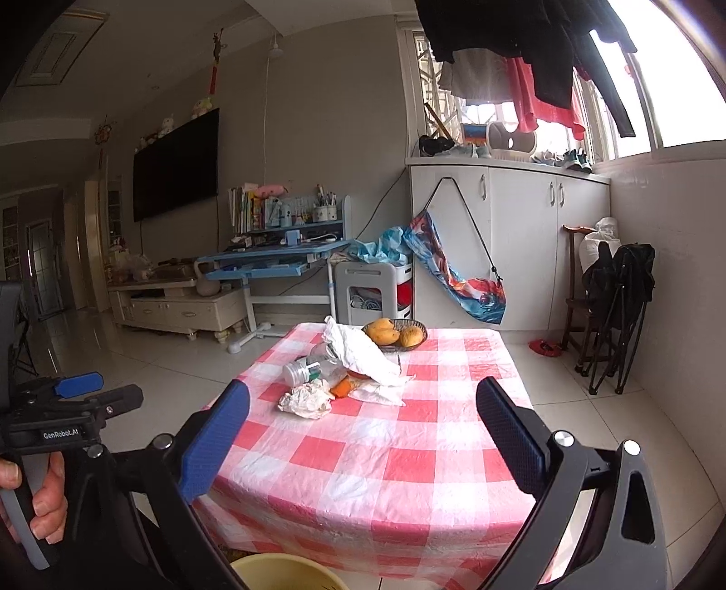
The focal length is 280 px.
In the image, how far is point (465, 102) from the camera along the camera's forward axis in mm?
1152

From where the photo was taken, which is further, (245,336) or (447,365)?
(245,336)

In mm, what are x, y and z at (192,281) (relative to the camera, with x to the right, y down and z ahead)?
(-1117, -153, 1583)

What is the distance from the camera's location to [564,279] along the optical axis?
1228 mm

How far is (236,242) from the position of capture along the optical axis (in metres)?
1.548

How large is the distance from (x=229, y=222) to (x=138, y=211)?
4.026ft

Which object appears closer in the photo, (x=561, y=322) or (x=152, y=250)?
(x=561, y=322)

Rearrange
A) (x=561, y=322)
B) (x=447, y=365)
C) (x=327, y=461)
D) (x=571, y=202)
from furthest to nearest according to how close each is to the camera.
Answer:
(x=561, y=322)
(x=571, y=202)
(x=447, y=365)
(x=327, y=461)

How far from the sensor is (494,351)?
0.518 m

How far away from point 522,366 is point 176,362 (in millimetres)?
1942

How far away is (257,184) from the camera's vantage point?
1.668 m

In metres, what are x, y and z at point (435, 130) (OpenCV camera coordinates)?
(0.489, -1.166, 1.560)

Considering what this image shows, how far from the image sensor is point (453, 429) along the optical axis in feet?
1.078

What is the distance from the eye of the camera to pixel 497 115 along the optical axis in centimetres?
138.9

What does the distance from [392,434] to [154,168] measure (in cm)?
274.5

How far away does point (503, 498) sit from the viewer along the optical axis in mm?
205

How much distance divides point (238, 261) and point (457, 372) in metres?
1.297

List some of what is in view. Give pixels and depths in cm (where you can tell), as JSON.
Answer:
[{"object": "folded black chair", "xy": [617, 313]}, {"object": "white stool", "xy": [372, 290], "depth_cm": 143.6}, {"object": "paper ball", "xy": [306, 401], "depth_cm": 36.8}, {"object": "blue desk", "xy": [272, 260], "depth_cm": 132.5}]
